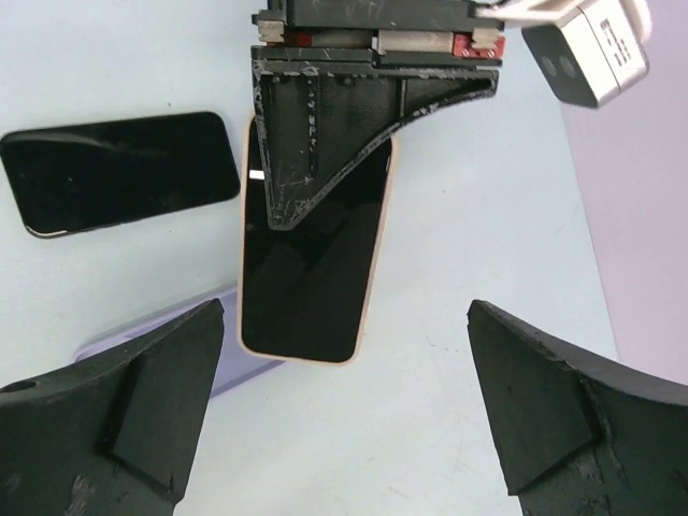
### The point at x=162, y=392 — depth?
0.101 meters

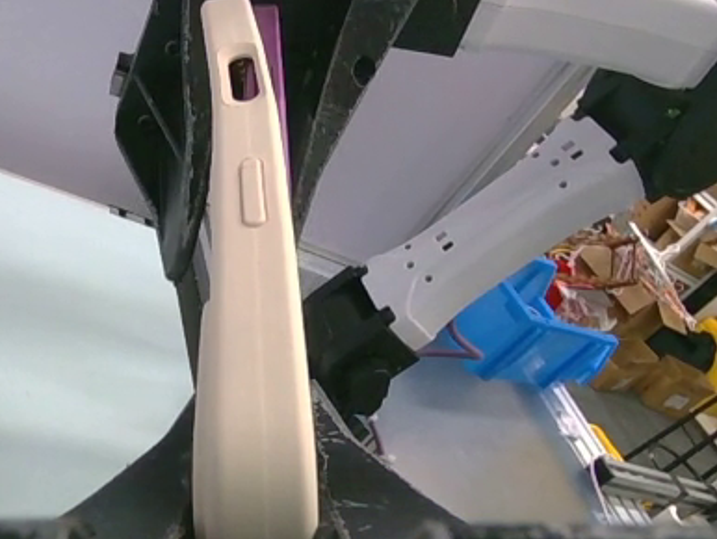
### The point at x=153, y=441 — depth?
0.512 meters

